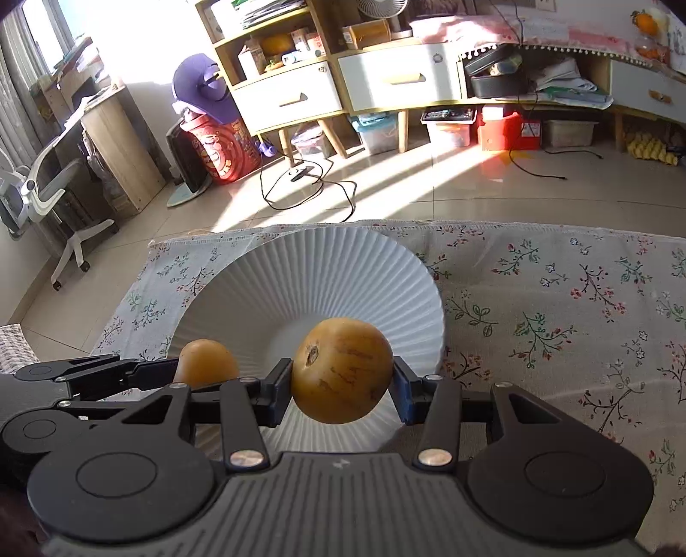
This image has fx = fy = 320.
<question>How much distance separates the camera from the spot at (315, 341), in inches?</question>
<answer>Around 4.9 inches.</answer>
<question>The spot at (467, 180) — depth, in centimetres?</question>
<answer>Around 86.8 centimetres.</answer>
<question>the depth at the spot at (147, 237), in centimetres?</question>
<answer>Around 127.7 centimetres.</answer>
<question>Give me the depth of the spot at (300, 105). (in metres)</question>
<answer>Around 0.955 metres.</answer>
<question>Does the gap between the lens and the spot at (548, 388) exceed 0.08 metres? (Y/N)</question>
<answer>Y.</answer>
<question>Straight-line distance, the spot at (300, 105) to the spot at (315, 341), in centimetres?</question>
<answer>Around 106.7 centimetres.</answer>
